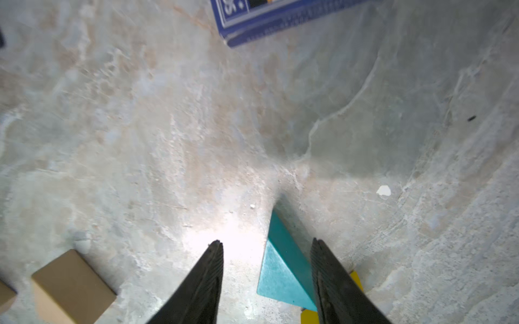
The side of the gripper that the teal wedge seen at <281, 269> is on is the right.
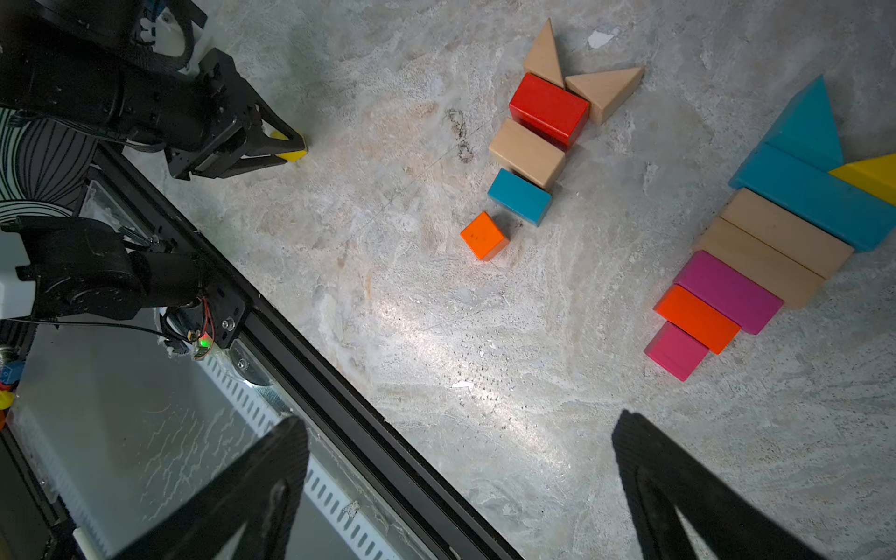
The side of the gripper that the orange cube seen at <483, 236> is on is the right.
